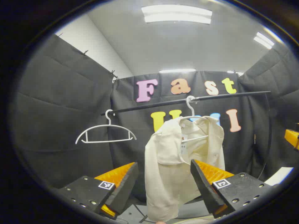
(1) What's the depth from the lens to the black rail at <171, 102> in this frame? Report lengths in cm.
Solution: 43.2
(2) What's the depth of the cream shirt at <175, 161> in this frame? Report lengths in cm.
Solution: 25.9
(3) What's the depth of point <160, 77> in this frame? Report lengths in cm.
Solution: 125.8
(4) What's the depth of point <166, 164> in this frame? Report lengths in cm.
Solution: 26.2
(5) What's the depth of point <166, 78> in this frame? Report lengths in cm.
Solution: 122.2
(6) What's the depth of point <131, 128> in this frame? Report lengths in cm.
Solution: 104.8
